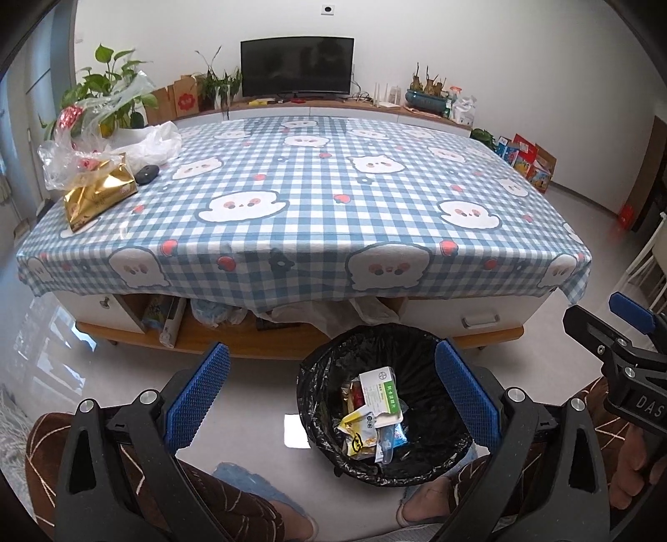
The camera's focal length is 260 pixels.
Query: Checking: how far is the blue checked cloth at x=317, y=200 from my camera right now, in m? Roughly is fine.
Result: about 0.34 meters
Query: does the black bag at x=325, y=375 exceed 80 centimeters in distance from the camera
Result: no
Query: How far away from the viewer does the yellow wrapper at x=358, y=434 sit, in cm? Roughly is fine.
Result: about 42 centimeters
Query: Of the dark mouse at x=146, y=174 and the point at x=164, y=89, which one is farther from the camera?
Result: the point at x=164, y=89
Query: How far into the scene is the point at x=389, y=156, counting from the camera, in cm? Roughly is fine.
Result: about 48 centimeters
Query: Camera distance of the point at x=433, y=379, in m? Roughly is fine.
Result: about 0.45 meters
